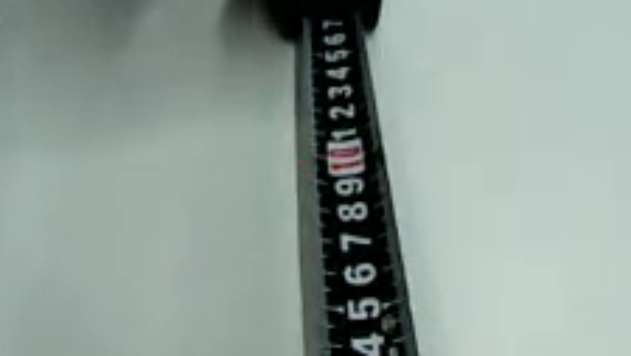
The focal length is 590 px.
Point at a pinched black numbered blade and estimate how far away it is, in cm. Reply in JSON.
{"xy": [360, 306], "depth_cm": 13.5}
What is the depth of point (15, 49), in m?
0.244
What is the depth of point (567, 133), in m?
0.199
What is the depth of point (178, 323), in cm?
15.9
